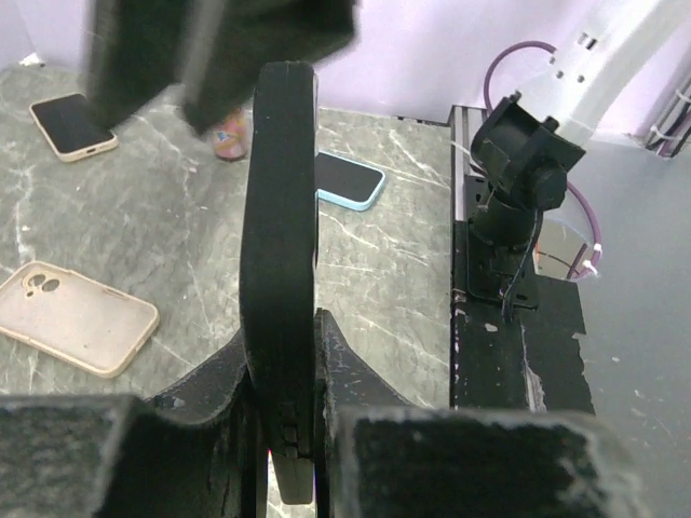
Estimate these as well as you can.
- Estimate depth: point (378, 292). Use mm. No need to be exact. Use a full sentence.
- From the lens, point (378, 292) is about 463 millimeters away.
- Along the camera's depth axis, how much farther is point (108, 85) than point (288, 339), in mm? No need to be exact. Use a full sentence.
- Relative to point (288, 339), point (108, 85) is further back by 62 millimeters.
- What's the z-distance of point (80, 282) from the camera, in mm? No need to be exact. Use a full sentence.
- From where the picture was taken, point (80, 282) is about 428 millimeters away.
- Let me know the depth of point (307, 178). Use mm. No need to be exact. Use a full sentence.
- Seen from the camera, point (307, 178) lies at a depth of 80 millimeters.
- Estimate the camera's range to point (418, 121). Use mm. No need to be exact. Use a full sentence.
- In camera coordinates, point (418, 121) has a depth of 743 millimeters.
